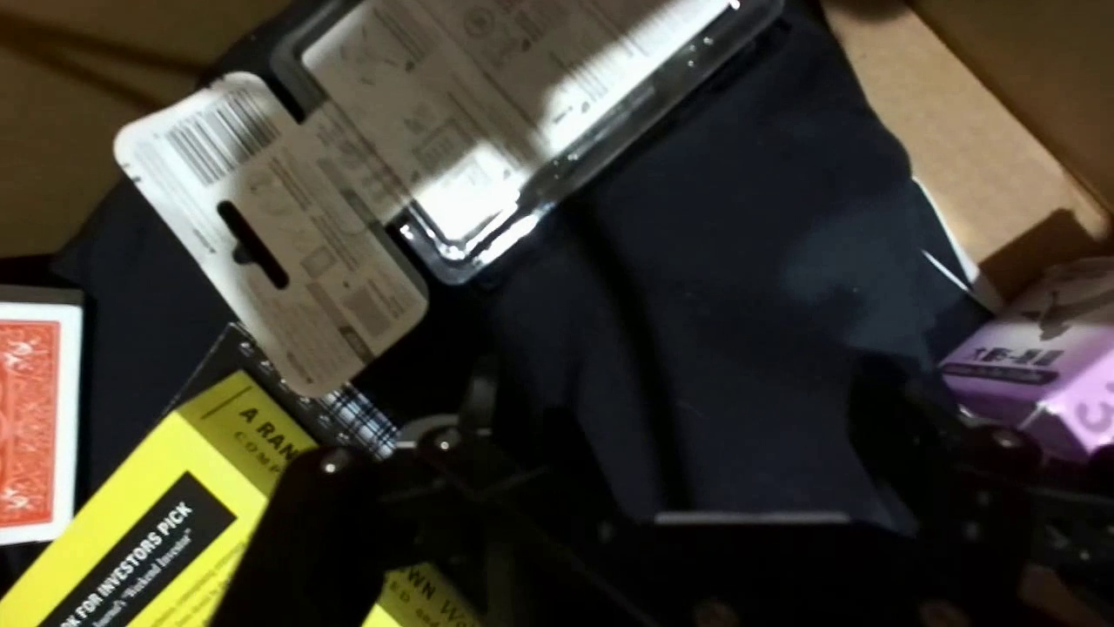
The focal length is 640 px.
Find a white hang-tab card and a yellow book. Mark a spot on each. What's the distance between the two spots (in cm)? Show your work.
White hang-tab card: pixel (268, 190), depth ≈ 17.6 cm
Yellow book: pixel (137, 567), depth ≈ 19.5 cm
Gap in the image plane ≈ 12.1 cm
Depth gap = 19.5 - 17.6 = 1.9 cm
Total distance = √(gap in the image plane² + depth gap²) = √(12.1² + 1.9²) = 12.2 cm
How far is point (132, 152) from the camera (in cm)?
16.5
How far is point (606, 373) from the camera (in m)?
0.206
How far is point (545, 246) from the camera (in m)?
0.208
